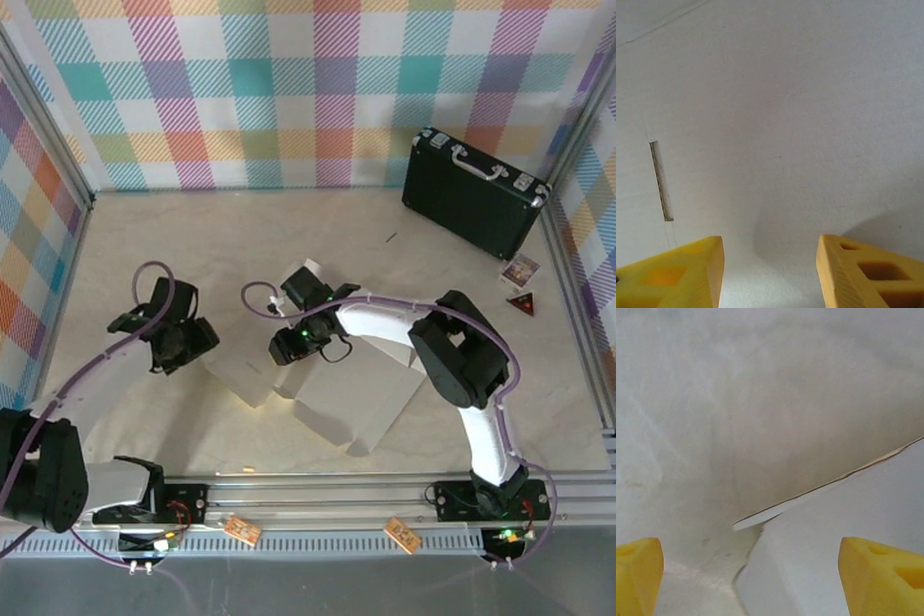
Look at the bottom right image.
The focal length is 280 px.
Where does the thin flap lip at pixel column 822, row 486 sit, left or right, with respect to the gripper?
right
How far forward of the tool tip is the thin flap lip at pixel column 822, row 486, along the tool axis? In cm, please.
8
